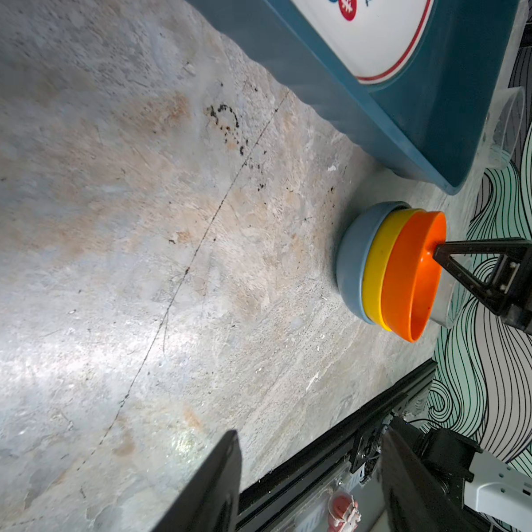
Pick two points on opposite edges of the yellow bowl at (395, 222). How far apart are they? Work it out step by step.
Actual size ~ 9.4 cm
Edges: (372, 319), (400, 210)
Apparent size = sqrt((400 - 372)**2 + (319 - 210)**2) = 113 px
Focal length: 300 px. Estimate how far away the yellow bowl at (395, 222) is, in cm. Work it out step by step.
Depth = focal length * actual size / apparent size = 300 * 9.4 / 113 = 25.0 cm
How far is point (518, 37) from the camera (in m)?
0.59
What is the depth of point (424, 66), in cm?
32.4
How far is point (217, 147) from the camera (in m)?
0.17
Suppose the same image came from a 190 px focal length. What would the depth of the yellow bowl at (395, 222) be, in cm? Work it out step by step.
Depth = focal length * actual size / apparent size = 190 * 9.4 / 113 = 15.8 cm
